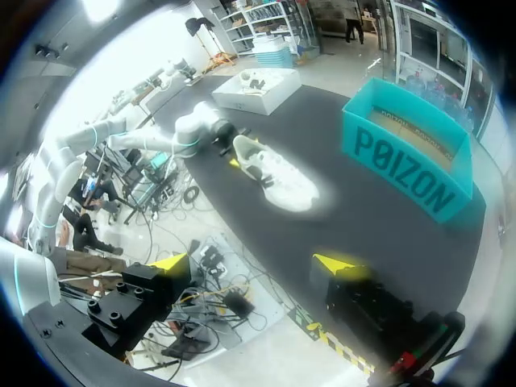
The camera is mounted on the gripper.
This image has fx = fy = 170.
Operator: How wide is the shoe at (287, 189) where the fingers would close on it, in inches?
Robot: Looks like 3.8 in.
